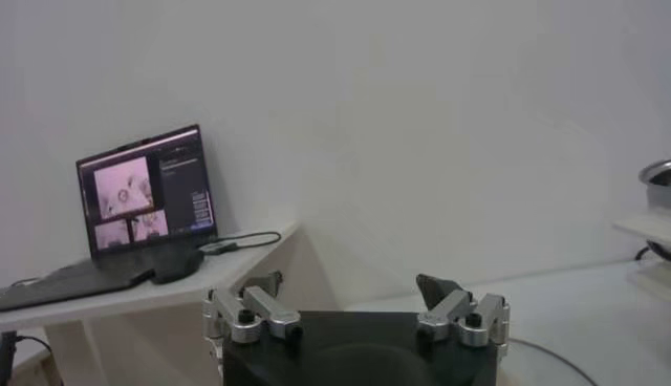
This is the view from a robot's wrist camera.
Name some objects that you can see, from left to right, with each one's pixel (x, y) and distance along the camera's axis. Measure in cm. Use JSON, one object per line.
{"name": "black laptop", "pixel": [148, 211], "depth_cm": 80.0}
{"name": "black computer mouse", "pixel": [179, 263], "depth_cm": 50.2}
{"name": "black cable", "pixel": [210, 249], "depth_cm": 62.0}

